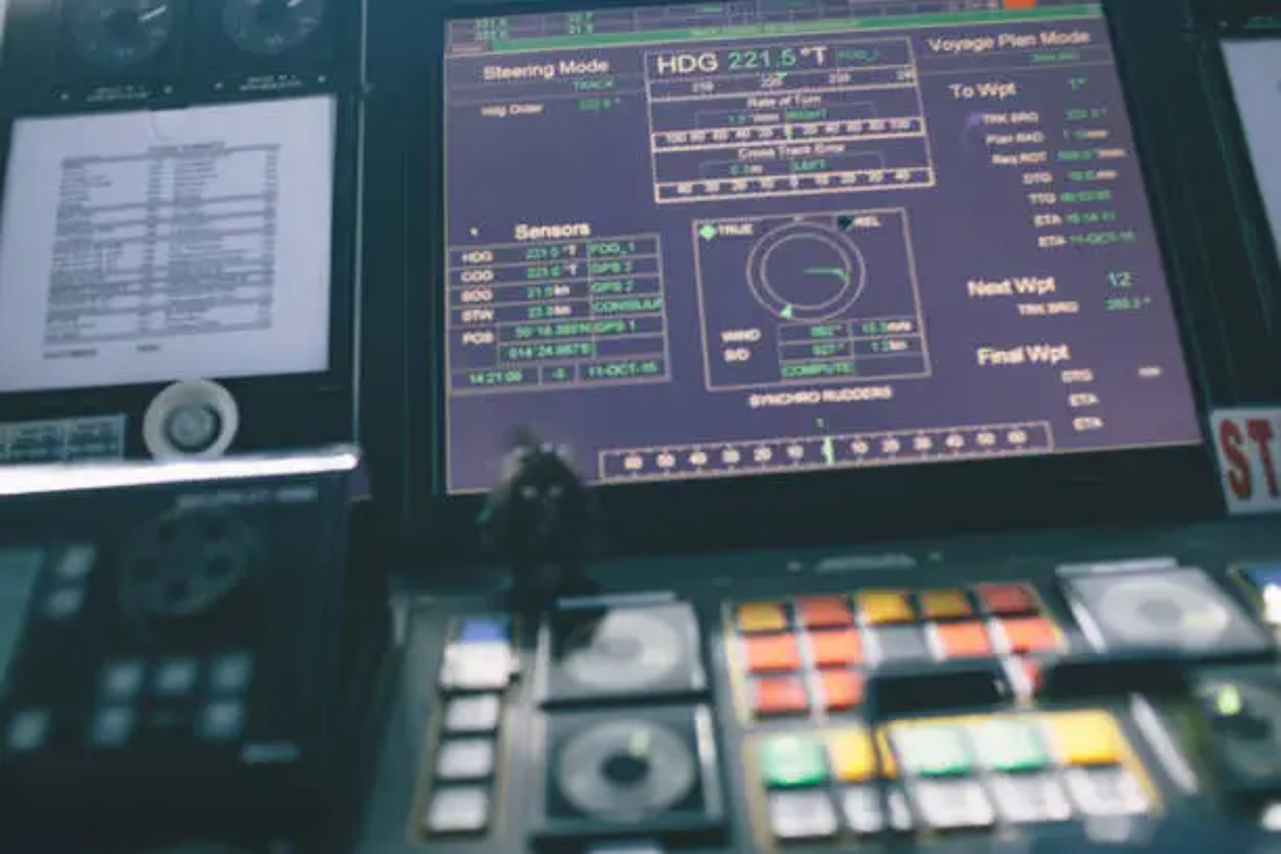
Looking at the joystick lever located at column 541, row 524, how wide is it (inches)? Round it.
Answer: 2 inches
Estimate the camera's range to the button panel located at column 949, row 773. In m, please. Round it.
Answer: 0.61 meters
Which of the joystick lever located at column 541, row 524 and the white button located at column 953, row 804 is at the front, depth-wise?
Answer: The white button
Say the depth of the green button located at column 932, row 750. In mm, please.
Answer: 617 millimeters
